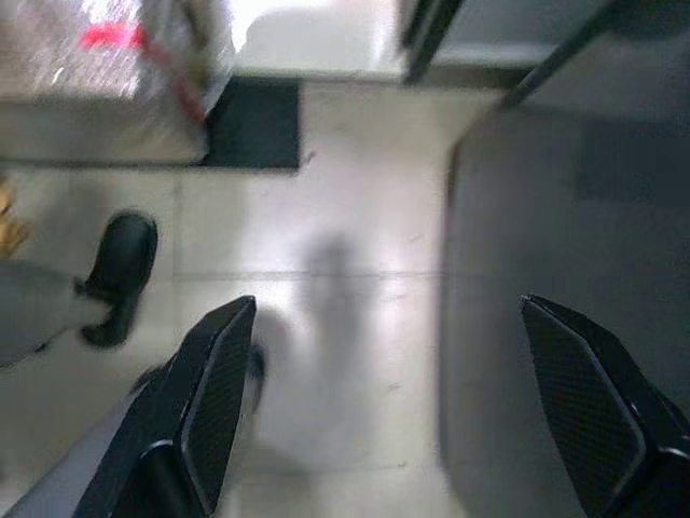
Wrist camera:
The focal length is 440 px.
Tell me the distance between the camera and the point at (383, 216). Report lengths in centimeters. Depth: 66 centimetres.
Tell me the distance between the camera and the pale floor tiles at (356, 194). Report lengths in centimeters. 66 centimetres.
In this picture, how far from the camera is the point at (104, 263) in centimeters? 60 centimetres from the camera.
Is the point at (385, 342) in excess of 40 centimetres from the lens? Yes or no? yes
